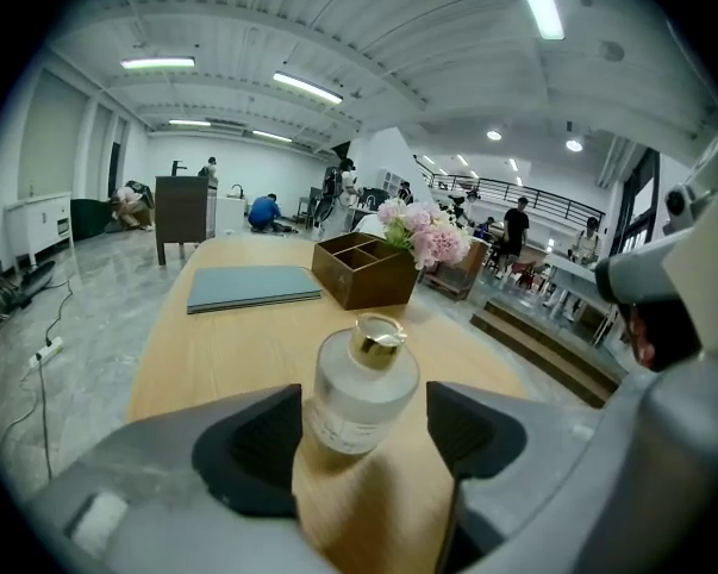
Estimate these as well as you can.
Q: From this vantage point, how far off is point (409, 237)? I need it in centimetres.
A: I'd estimate 28.5 cm.
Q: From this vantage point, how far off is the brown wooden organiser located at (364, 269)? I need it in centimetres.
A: I'd estimate 28.4 cm.
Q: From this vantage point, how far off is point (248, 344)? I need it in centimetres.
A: I'd estimate 17.8 cm.
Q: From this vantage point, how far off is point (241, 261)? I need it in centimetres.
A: I'd estimate 39.1 cm.
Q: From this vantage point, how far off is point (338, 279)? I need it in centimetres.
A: I'd estimate 31.4 cm.
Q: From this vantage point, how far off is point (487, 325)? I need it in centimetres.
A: I'd estimate 132.2 cm.
